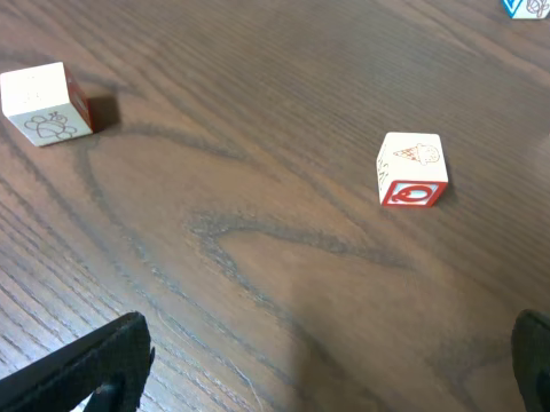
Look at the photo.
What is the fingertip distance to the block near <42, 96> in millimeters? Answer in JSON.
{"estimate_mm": 198}
